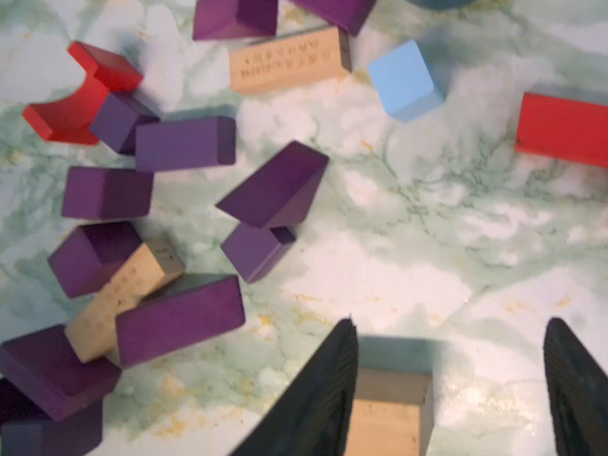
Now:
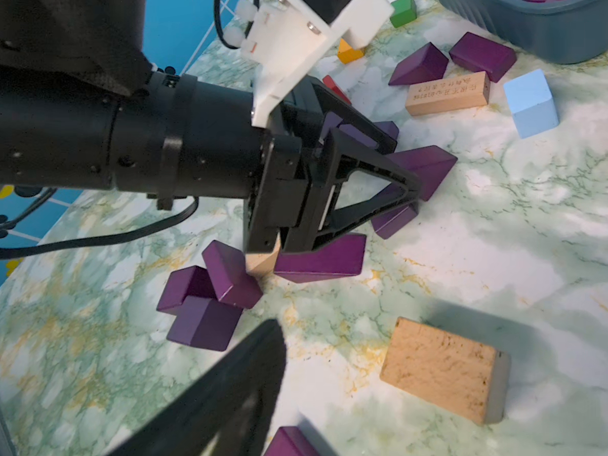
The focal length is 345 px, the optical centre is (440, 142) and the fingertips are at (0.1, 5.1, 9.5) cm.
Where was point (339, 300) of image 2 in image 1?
[229, 357]
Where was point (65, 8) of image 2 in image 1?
out of view
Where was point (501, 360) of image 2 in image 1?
[425, 398]
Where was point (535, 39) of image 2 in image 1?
out of view
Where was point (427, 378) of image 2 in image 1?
[357, 449]
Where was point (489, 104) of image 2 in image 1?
[354, 73]
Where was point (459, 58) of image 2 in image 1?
out of view
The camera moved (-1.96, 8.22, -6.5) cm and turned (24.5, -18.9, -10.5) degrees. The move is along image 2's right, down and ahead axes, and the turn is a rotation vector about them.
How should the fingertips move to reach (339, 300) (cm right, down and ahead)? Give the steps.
Match in image 1: (229, 357)
Lens distortion: small
With the camera's turn undone = (229, 357) rotated by (-24.5, 18.9, 10.5) degrees = (256, 524)
Disparity in y = 524 - 300 = 224 px
Pixels from centre = 524 - 142 = 382 px
Depth = (focal length × move down - pixels from centre × move ahead) / disparity = (345 × 8.22 - 382 × (-6.5)) / 224 = (2835.9 - (-2483)) / 224 = 5318.9 / 224 = 23.7 cm
Right of the camera ≈ -7.0 cm
Down from the camera ≈ 10.3 cm
Offset = (right, down, depth) - fingertips = (-7.0, 10.3, 23.7) - (0.1, 5.1, 9.5) = (-7.1, 5.2, 14.2) cm
Between the fingers? no
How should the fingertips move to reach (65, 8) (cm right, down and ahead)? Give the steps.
Match in image 1: out of view, so can't triangulate
Estimated depth ≈ 11.5 cm
Right of the camera ≈ -12.6 cm
Down from the camera ≈ -4.2 cm
Offset = (right, down, depth) - fingertips = (-12.6, -4.2, 11.5) - (0.1, 5.1, 9.5) = (-12.7, -9.3, 2.0) cm
Between the fingers? no
